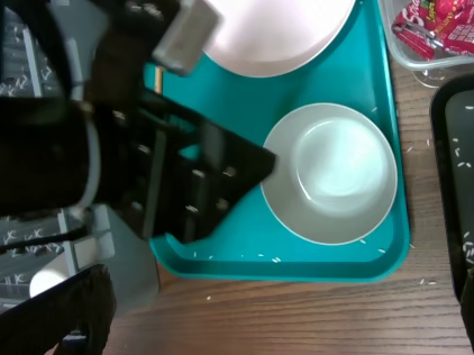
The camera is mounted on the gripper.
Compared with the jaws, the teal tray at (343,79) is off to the right.
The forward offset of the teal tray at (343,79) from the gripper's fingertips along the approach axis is 10.3 inches.
